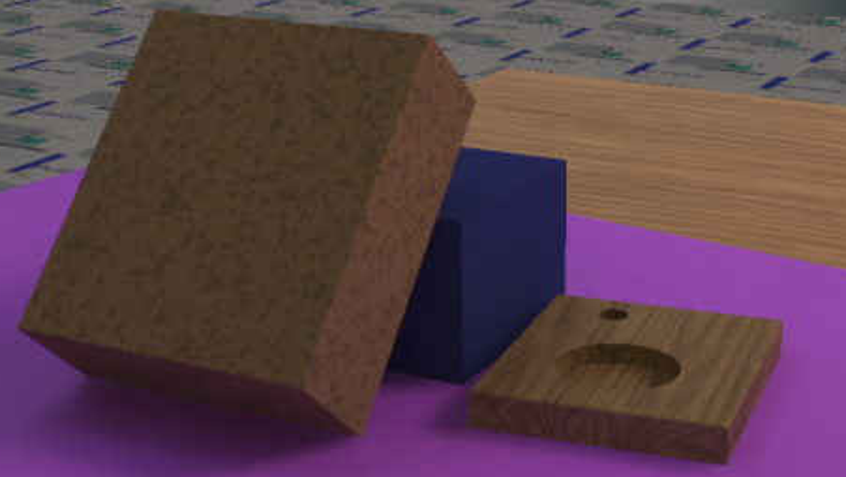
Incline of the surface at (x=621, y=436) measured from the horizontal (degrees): 90
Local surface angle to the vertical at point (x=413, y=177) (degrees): 0
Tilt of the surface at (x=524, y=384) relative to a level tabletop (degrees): 0
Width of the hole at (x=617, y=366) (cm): 3.5
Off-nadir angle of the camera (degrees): 72
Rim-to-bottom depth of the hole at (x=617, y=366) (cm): 0.6
